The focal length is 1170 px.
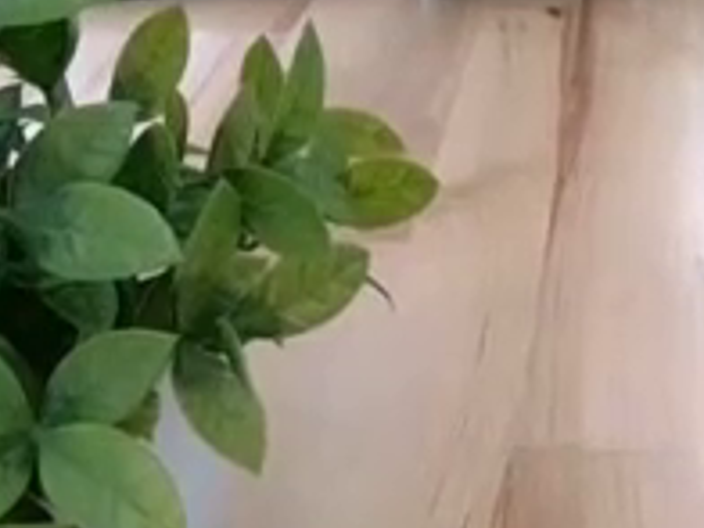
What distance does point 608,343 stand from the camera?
33.9 centimetres

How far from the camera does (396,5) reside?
23.70 inches

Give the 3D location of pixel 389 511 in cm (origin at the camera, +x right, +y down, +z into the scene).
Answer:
(0.9, 6.2, 28.8)

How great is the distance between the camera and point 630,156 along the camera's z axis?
1.427ft

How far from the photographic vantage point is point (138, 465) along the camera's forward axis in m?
0.17

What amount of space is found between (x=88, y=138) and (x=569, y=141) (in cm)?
29.5

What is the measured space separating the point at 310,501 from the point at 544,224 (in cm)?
14.8

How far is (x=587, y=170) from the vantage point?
1.405 feet

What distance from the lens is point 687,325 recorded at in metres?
0.34

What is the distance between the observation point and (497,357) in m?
0.34

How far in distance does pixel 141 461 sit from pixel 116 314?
0.116ft

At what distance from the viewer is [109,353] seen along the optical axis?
17.8 cm

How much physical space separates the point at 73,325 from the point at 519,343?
0.18 metres

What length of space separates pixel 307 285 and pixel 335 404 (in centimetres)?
13.8

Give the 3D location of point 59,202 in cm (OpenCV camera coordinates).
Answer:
(-4.3, -0.9, 17.1)

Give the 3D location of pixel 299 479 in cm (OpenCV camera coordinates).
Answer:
(-1.4, 5.7, 30.3)

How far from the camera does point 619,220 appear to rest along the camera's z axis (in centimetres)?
39.6
